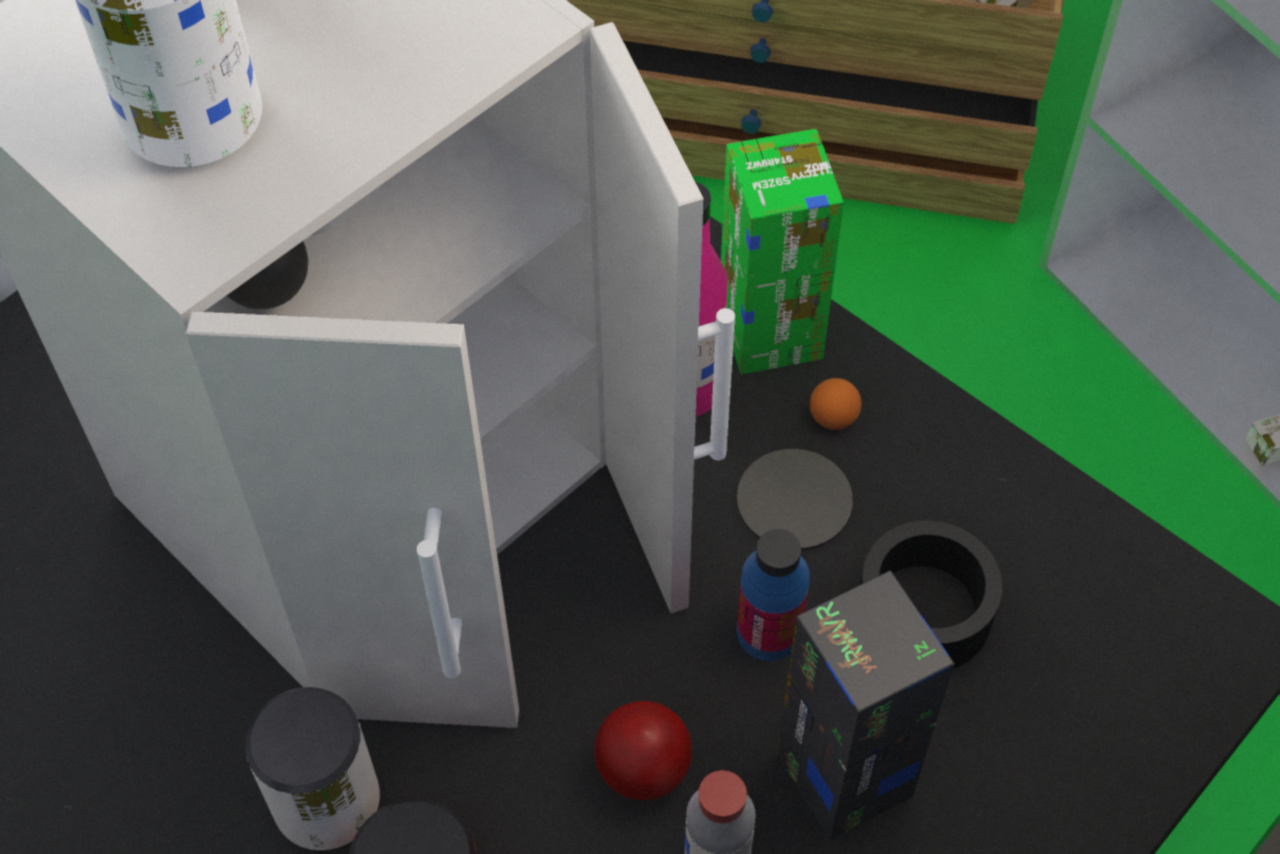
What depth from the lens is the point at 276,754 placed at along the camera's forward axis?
118.5cm

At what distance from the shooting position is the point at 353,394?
96.4 centimetres

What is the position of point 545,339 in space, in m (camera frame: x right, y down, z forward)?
(-0.066, -0.061, 1.299)

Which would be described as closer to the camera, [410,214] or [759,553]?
[410,214]

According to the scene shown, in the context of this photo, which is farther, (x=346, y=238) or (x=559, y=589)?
(x=559, y=589)

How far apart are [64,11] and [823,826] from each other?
0.714 metres

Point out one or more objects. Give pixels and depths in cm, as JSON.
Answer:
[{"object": "ball", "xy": [643, 750], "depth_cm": 123.5}, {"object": "coaster", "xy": [795, 496], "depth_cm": 141.2}]

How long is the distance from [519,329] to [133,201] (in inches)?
14.97

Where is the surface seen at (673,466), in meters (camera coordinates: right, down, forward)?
(0.021, 0.025, 1.188)

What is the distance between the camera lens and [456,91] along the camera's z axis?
3.330ft

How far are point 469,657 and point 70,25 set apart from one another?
1.529ft

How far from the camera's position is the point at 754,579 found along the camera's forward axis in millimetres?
1266

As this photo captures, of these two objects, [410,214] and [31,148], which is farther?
[410,214]

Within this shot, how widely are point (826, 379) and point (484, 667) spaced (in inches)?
15.87

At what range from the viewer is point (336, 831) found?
123.8 cm

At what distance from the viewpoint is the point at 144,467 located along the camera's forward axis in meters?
1.259

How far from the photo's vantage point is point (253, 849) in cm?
126.5

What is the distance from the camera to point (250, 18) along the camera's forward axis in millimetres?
1046
